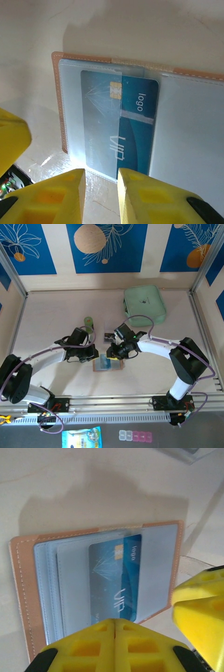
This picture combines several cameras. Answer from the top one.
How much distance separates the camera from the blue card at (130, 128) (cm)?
About 11.9 centimetres.
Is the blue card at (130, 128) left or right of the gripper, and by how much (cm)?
Right 1.9 centimetres.
